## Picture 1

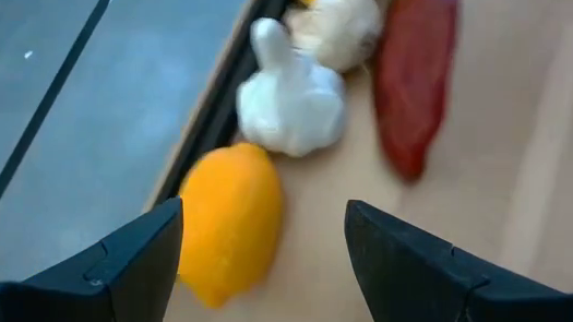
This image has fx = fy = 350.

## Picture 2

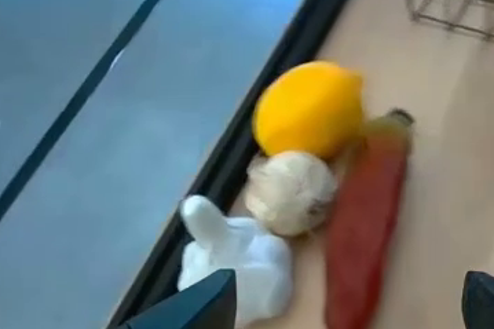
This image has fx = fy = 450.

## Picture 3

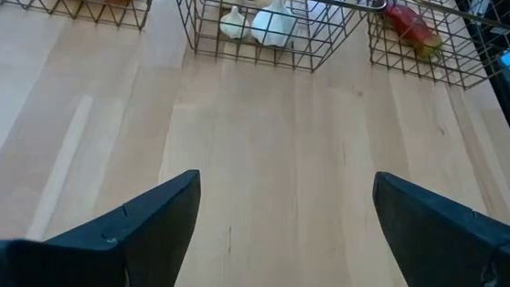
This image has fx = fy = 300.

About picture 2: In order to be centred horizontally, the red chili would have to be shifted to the left.
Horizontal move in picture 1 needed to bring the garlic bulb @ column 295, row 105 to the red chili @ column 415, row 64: right.
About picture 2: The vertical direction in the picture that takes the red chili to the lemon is up.
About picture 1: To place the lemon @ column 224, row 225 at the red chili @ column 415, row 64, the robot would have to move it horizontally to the right in the image.
